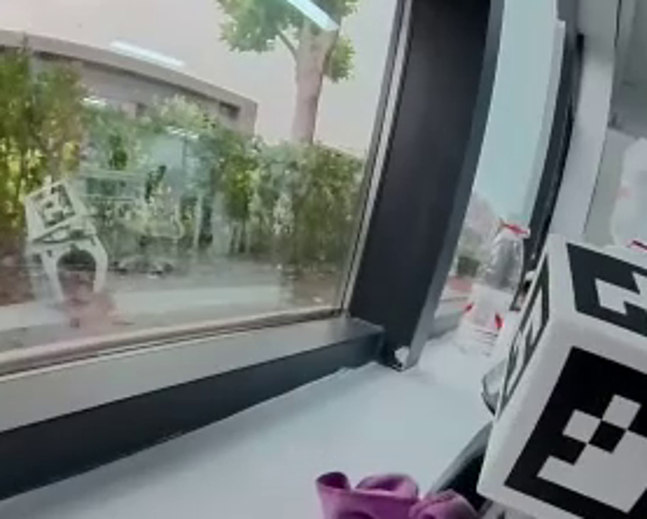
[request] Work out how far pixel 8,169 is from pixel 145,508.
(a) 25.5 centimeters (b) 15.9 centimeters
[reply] a
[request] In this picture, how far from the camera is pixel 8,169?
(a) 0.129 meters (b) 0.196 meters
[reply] b
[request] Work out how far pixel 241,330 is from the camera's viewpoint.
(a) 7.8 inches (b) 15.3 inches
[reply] b
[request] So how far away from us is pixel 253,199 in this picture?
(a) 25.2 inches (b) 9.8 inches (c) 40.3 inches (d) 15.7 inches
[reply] d
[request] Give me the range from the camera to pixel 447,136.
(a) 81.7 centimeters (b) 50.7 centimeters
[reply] b
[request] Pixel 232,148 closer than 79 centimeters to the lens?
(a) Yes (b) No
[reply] a
